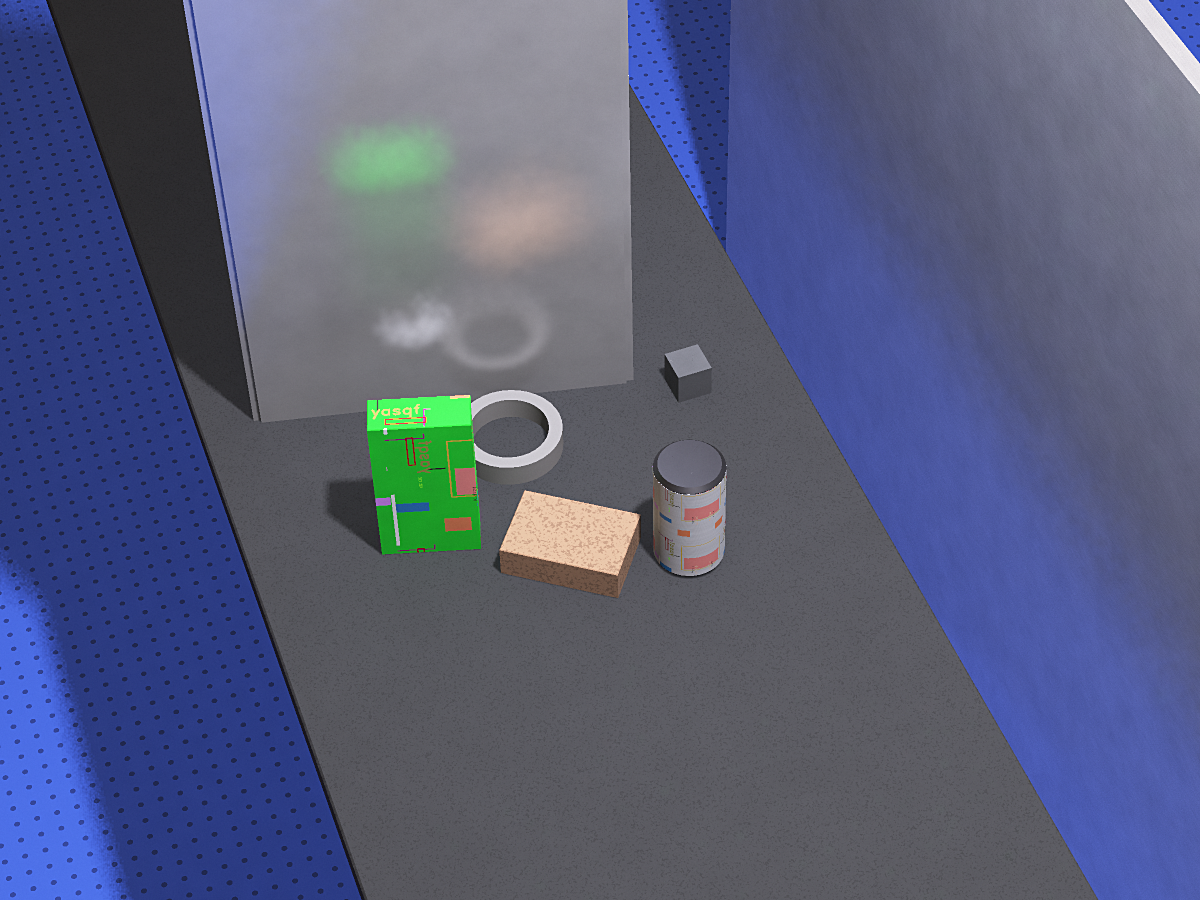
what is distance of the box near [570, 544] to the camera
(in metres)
2.44 m

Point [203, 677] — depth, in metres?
3.37 m

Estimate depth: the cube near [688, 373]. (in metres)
2.58 m

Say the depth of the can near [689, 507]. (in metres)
2.38 m

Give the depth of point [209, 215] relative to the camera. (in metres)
2.80 m

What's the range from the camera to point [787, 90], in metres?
3.35 m

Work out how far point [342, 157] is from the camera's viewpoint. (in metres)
2.36 m

